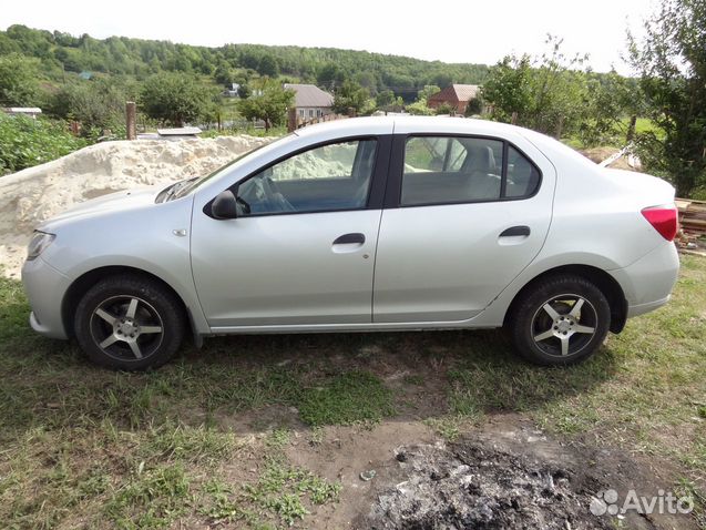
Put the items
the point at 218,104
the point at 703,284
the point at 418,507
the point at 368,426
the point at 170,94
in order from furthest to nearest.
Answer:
the point at 218,104 → the point at 170,94 → the point at 703,284 → the point at 368,426 → the point at 418,507

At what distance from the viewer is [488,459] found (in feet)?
8.77

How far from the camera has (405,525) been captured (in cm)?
224

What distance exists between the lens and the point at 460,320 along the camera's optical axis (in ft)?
11.3

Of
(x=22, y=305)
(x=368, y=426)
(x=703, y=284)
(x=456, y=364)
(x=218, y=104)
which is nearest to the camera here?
(x=368, y=426)

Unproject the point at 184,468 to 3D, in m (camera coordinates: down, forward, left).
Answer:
(1.06, 2.57, 0.88)

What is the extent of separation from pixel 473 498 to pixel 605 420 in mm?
1173

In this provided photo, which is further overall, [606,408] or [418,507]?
[606,408]

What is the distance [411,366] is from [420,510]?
53.8 inches

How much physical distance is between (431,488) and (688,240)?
261 inches

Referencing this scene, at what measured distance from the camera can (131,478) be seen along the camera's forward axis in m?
2.49

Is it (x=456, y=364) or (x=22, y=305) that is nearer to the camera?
(x=456, y=364)

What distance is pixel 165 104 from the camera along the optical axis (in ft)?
161

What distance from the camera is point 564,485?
8.18 ft

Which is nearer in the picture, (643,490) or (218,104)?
(643,490)

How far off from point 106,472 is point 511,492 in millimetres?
2038

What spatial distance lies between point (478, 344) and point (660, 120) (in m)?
8.21

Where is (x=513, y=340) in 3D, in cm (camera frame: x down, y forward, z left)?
(54, 352, -115)

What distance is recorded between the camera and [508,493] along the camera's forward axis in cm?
241

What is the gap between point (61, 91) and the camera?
4375 cm

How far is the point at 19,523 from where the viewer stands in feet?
7.25

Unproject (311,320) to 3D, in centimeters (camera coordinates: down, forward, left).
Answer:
(38, 337, 28)

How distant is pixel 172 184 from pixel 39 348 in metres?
1.59
